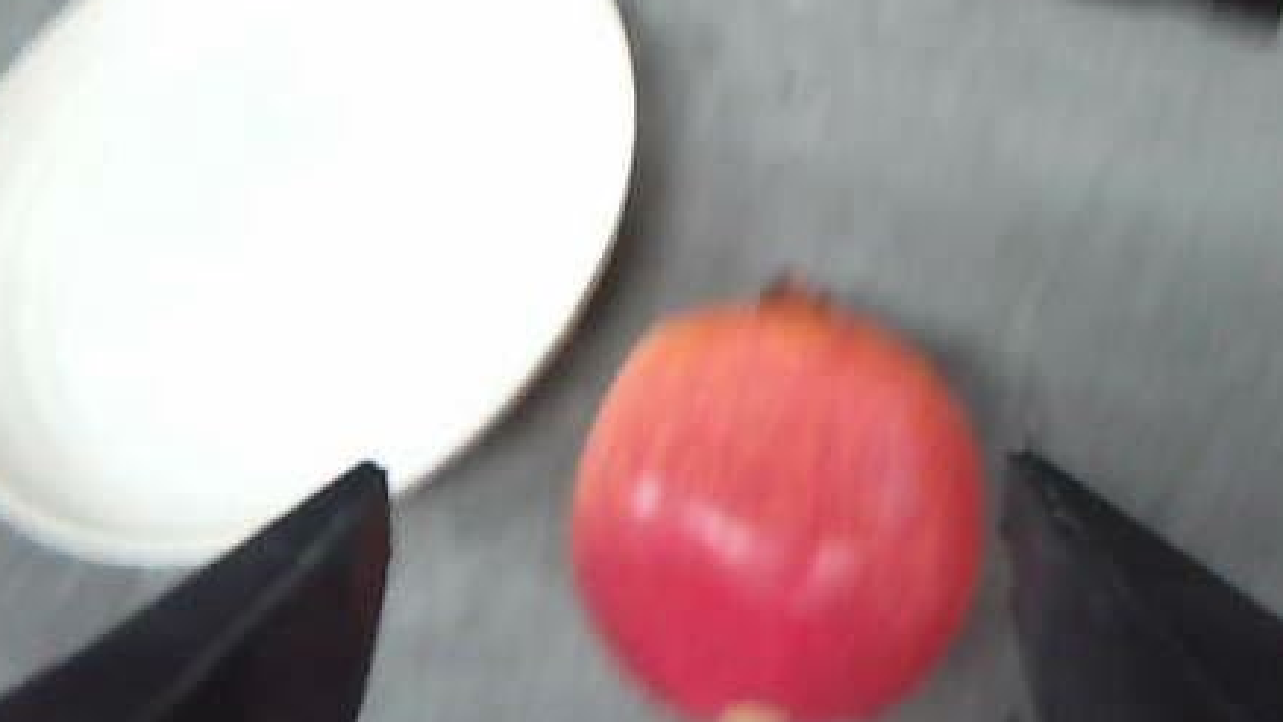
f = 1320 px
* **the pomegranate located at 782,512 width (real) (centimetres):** 7.3
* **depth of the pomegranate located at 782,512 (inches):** 8.6
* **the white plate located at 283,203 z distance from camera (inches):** 14.6
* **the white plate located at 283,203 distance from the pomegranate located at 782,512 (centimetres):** 20.6
